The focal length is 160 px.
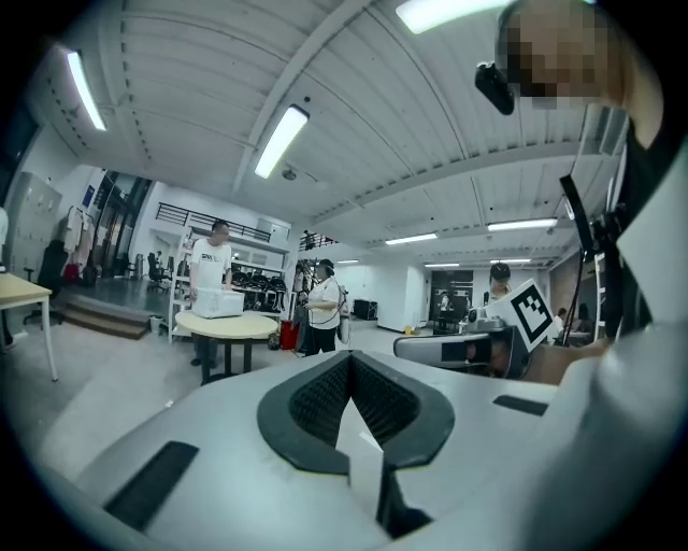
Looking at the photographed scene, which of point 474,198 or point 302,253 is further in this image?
point 302,253

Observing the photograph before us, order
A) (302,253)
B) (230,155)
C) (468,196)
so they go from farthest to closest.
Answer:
(302,253), (468,196), (230,155)

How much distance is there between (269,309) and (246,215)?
21.593 feet

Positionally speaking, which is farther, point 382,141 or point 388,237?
point 388,237

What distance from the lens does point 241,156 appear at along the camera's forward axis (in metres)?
1.804

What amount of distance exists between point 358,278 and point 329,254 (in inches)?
59.00

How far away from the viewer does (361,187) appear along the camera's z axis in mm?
2448

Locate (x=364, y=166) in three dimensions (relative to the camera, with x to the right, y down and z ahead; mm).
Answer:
(248, -1460, 1957)

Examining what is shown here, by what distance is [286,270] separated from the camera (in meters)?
3.117

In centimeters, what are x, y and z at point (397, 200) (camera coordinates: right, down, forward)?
(88.3, -128.0, 262.7)

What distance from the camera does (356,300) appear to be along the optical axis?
6030mm

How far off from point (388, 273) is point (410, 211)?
3022 mm

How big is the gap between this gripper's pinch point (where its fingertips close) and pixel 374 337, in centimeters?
465.6

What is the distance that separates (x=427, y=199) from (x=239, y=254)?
7.871m

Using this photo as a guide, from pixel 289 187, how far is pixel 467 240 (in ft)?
14.225

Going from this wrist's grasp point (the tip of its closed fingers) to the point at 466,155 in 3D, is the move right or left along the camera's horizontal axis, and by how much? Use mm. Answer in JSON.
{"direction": "right", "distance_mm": 1366}

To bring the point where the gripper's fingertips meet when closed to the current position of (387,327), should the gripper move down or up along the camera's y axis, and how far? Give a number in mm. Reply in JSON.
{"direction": "down", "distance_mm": 1837}

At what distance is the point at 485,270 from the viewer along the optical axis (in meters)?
4.911

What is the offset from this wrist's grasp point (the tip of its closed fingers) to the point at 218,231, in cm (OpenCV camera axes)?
(-142.5, -51.9, 138.8)

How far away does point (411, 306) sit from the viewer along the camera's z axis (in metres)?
5.407

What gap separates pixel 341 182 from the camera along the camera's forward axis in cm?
238.5

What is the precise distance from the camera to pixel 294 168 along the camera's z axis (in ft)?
6.957

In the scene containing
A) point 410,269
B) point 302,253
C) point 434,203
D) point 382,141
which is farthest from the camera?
point 302,253

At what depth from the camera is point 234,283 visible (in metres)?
2.363

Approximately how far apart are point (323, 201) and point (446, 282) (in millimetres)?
5591

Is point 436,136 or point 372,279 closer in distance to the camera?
point 436,136

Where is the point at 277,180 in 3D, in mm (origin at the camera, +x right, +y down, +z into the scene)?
(-1177, -1606, 2434)
